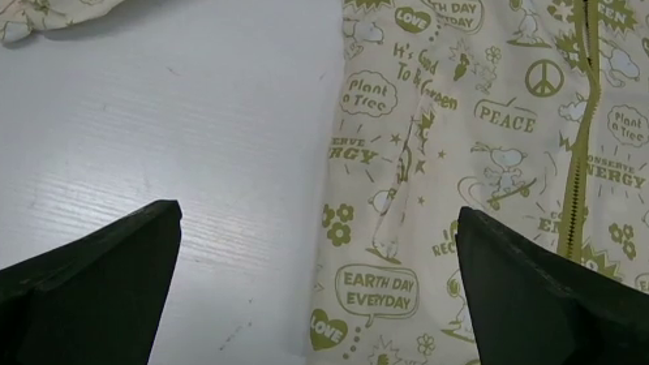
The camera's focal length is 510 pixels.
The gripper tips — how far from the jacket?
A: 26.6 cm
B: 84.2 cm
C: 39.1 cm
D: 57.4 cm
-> C: 39.1 cm
